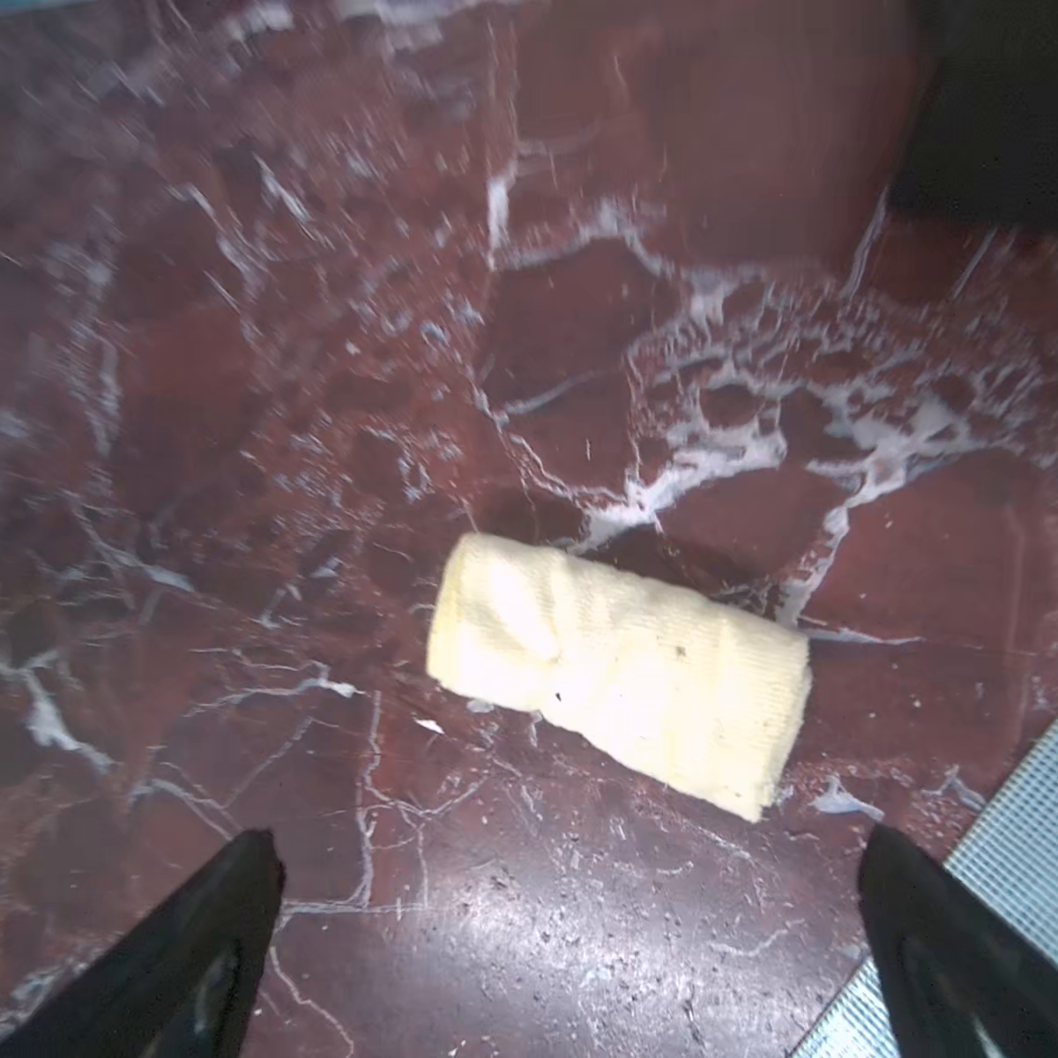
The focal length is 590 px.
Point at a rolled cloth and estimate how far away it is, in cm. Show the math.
Pixel: (617, 675)
Edges: (438, 595), (797, 736)
Span in the image = √((797 − 438)² + (736 − 595)²) = 386 px
Real span ≈ 14.8 cm
Depth = focal length × real span ÷ span in the image = 590 × 14.8 ÷ 386 = 22.6 cm
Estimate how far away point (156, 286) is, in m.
0.378
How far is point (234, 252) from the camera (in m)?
0.364
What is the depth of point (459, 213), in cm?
32.2
